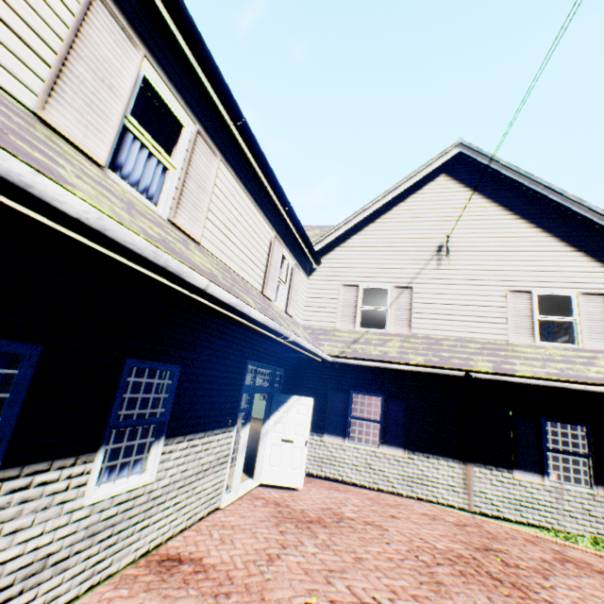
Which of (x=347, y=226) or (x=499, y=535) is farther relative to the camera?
(x=347, y=226)

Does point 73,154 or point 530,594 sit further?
point 530,594

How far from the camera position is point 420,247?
10.2 metres

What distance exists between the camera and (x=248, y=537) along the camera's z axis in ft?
16.8

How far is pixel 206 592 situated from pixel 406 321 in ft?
26.2

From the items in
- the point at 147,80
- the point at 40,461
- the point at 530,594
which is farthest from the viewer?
the point at 530,594

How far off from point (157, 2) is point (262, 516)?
8.31 metres

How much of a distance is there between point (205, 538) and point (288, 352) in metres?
4.95

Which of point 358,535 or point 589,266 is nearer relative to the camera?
point 358,535

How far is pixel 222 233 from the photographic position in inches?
220

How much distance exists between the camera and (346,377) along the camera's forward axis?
31.6 ft

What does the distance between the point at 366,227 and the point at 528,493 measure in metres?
8.86

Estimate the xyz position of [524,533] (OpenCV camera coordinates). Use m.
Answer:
(4.97, 5.18, 6.75)

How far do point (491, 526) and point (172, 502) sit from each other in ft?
23.3

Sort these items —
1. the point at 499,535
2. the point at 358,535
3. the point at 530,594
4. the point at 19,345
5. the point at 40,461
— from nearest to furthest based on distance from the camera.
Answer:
the point at 19,345, the point at 40,461, the point at 530,594, the point at 358,535, the point at 499,535

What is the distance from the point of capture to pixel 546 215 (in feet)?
30.7

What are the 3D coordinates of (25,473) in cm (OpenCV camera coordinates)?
(-252, 157, 276)

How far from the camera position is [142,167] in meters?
4.25

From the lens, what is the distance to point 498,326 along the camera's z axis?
29.0ft

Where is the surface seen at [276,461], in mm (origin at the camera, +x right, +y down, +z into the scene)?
(-672, 4140, 7816)

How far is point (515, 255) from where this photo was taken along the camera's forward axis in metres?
9.28

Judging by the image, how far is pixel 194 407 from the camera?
5.08 metres

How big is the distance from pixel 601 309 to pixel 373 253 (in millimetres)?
6443
